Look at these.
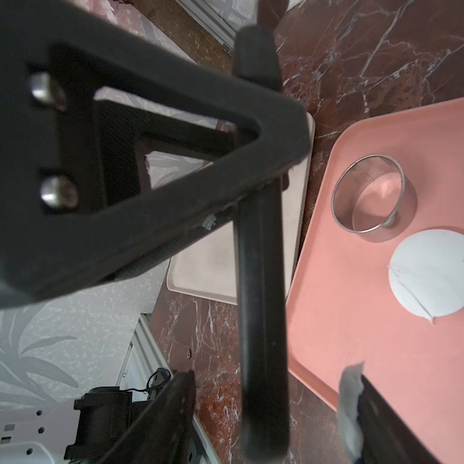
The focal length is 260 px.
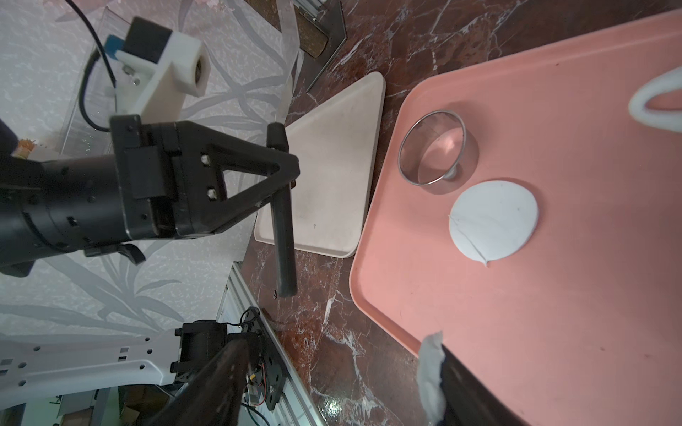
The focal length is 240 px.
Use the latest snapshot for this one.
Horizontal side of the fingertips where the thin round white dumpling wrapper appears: right
